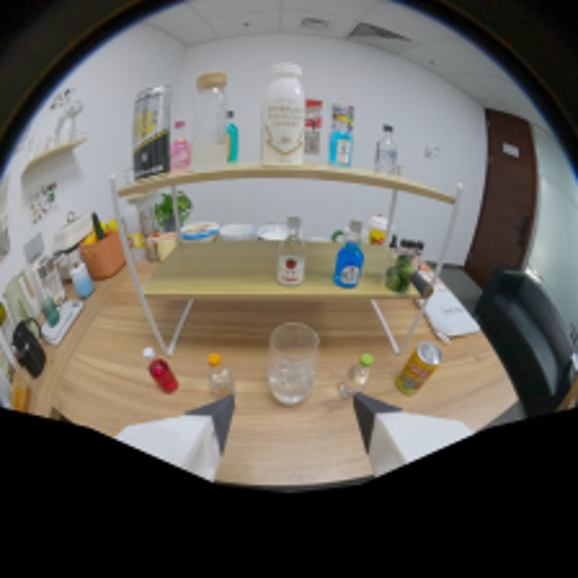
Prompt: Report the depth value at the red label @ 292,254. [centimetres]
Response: 30.2 centimetres

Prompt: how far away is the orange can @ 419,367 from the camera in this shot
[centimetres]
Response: 30.6 centimetres

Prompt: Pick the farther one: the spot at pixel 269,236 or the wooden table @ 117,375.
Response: the spot at pixel 269,236

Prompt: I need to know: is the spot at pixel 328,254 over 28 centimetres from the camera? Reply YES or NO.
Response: YES

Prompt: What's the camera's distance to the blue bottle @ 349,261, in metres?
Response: 0.311 metres

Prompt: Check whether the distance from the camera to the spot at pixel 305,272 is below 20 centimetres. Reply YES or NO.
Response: NO

